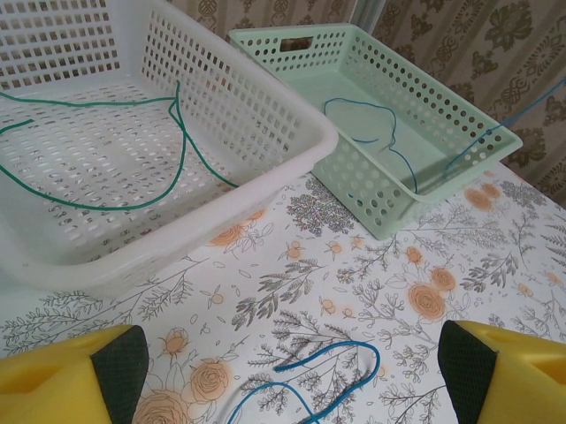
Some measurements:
In the direction the fingers point, how far is the flower-printed table cover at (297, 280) ahead of the jaws? (Unit: metres) A rough figure will do. Digits only.
0.19
